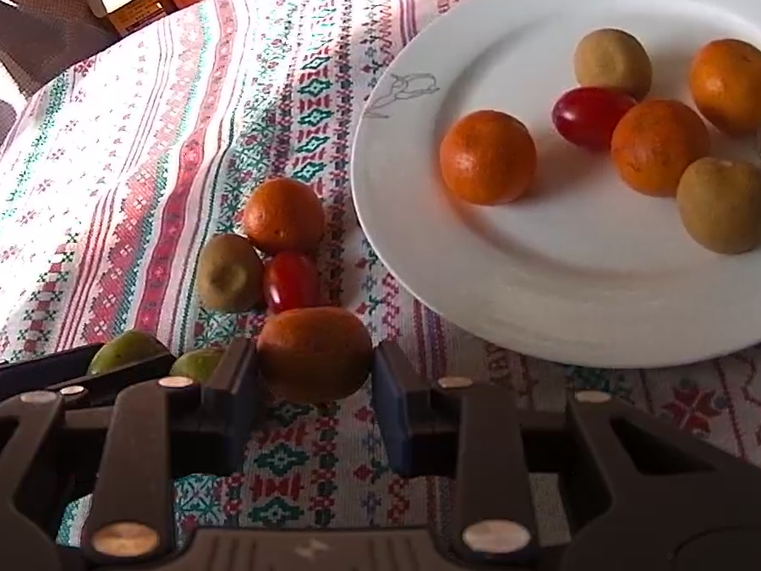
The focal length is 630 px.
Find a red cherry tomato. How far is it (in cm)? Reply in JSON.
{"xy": [287, 277], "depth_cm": 21.1}
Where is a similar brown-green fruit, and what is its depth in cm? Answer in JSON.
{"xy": [725, 200], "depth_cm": 13.9}
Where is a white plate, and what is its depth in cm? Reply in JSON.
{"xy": [588, 270], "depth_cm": 17.1}
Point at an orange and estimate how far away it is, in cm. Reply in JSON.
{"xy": [734, 82], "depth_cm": 16.2}
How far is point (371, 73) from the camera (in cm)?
29.2
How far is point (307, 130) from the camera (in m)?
0.29
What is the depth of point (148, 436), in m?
0.08
